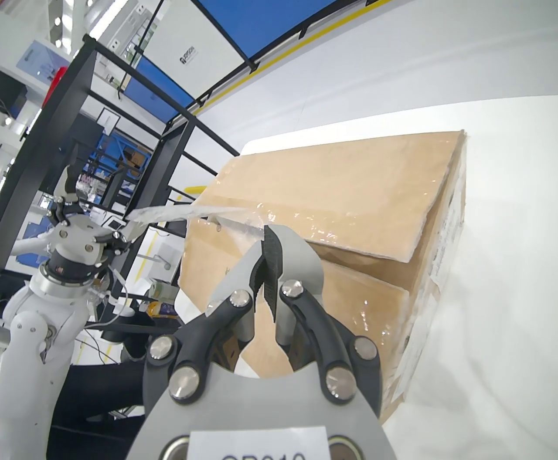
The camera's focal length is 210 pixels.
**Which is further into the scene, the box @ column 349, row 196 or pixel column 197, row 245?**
pixel column 197, row 245

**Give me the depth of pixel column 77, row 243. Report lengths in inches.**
11.5

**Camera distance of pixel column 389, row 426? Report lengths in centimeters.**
23.0

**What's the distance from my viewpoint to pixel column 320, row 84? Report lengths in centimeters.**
153.6

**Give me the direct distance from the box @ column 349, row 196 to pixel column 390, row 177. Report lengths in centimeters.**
3.4

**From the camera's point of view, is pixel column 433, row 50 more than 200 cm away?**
No.

